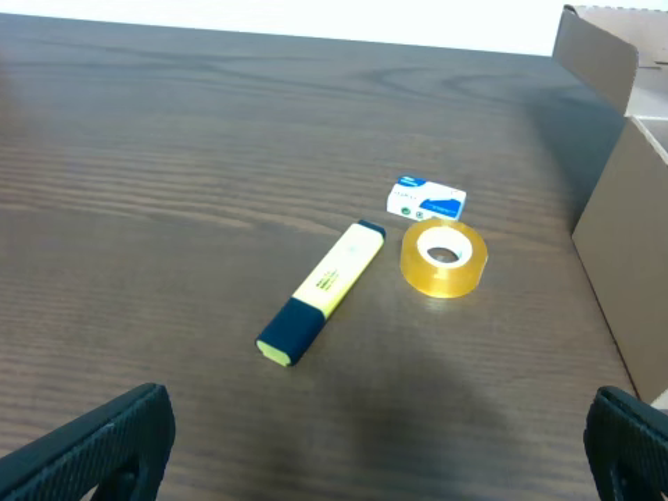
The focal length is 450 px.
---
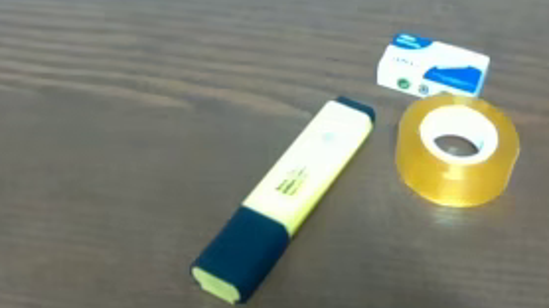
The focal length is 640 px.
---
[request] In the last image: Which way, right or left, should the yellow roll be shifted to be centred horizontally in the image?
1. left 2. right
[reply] 1.
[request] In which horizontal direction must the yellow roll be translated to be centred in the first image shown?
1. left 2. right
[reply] 1.
